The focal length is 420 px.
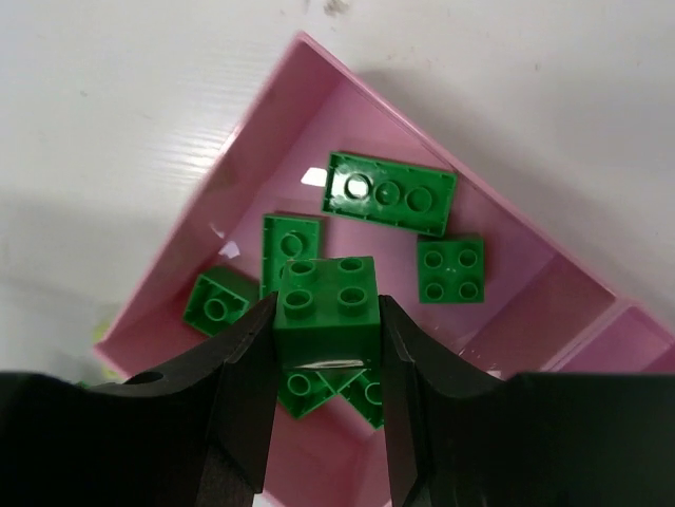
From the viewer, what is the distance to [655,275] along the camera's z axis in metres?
0.20

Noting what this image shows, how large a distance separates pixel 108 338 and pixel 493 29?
0.23 metres

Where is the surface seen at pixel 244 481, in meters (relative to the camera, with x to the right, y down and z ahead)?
(-0.023, 0.050, 0.090)

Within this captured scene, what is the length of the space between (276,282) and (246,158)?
2.96 inches

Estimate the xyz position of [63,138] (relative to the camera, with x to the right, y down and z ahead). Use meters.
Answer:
(-0.173, -0.068, 0.250)

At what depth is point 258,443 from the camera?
0.10 metres

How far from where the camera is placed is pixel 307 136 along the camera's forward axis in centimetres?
21.9

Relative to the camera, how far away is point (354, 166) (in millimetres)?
211

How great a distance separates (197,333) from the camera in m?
0.24

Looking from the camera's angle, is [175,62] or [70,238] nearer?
[175,62]

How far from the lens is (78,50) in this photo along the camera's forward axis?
236 mm

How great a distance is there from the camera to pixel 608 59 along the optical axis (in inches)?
7.49

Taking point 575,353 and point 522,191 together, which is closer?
point 575,353

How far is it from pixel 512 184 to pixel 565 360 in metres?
0.09

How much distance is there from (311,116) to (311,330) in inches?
5.11

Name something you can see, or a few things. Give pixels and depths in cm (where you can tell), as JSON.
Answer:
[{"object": "dark green two-by-two lego", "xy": [327, 292], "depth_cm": 13.2}, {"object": "wide pink bin", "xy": [506, 217]}]

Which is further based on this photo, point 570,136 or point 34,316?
point 34,316

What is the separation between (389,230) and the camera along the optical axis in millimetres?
222
